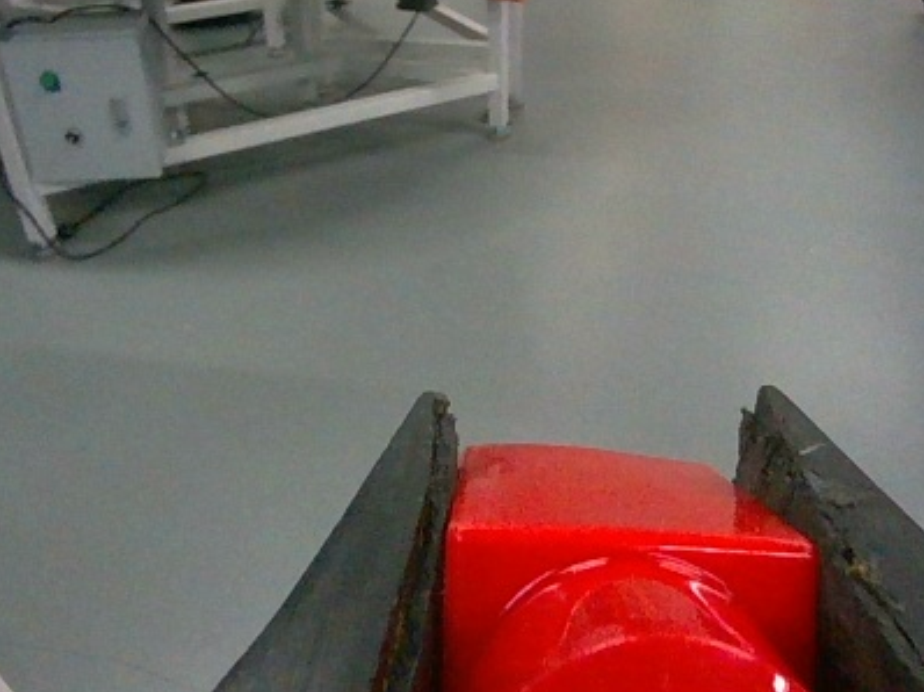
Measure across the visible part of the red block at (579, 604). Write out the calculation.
Physical size ≈ 3.1 cm
Edge pixels: (444, 604), (816, 604)
Apparent size = 816 - 444 = 372 px
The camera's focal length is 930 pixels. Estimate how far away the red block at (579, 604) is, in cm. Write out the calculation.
Depth = focal length · physical size / apparent size = 930 · 3.1 / 372 = 7.8 cm
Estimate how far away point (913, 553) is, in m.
0.07
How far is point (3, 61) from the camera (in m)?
1.75
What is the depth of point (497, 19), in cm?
230.1
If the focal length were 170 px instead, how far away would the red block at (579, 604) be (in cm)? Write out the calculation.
Depth = focal length · physical size / apparent size = 170 · 3.1 / 372 = 1.4 cm
